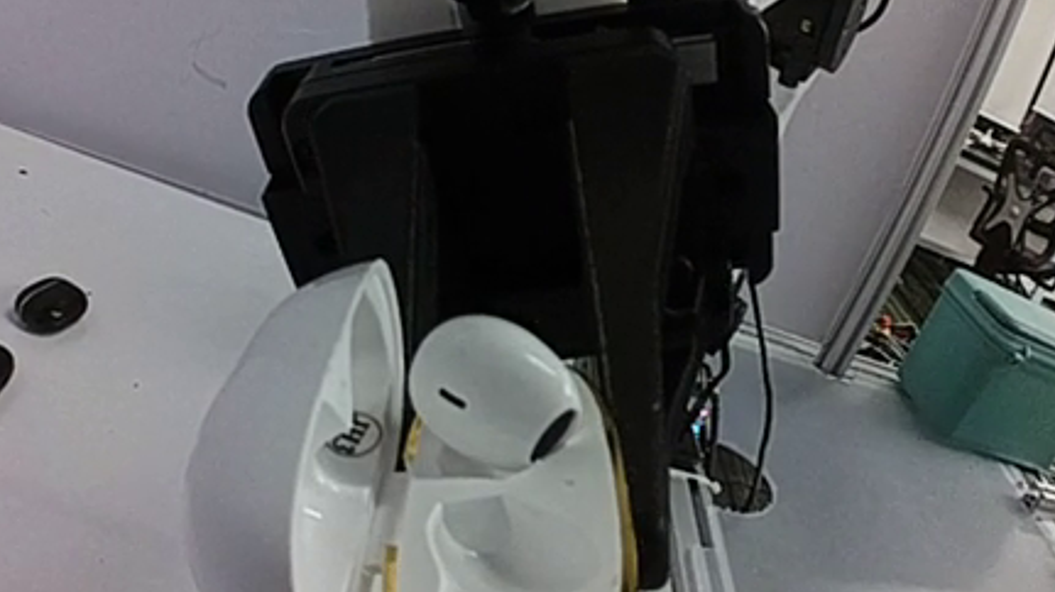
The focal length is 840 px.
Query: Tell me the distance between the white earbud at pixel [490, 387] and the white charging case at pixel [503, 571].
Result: ~2.0cm
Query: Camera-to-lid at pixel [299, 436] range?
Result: ~7.0cm
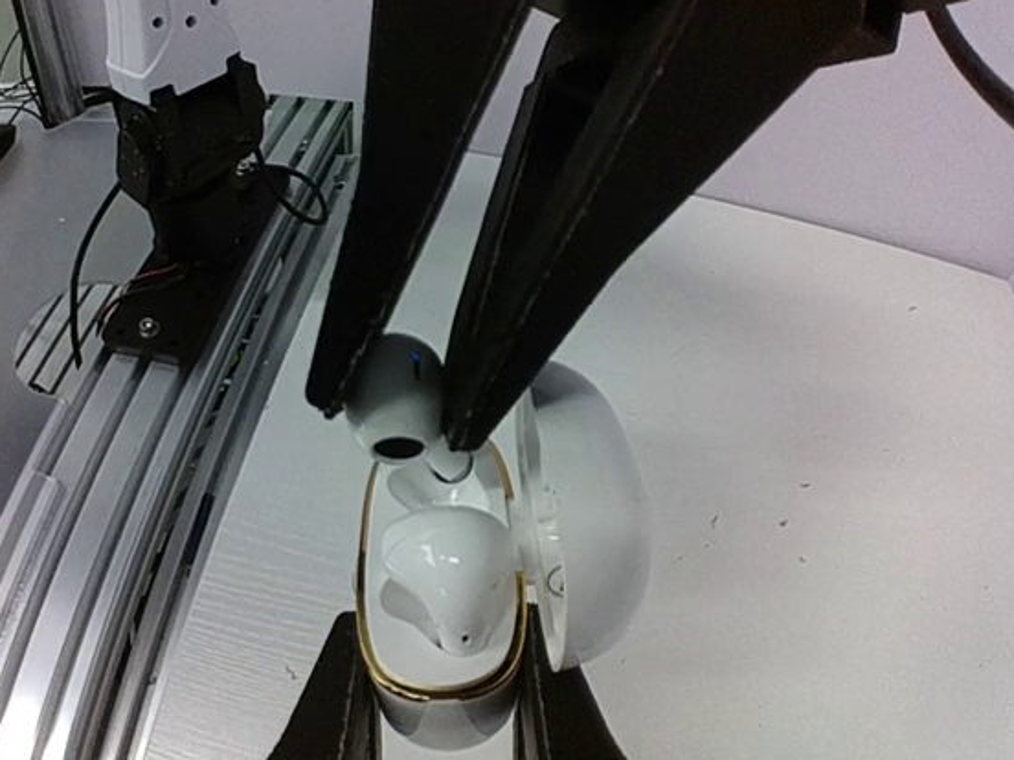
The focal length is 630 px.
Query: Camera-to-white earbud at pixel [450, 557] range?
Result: ~7.5cm
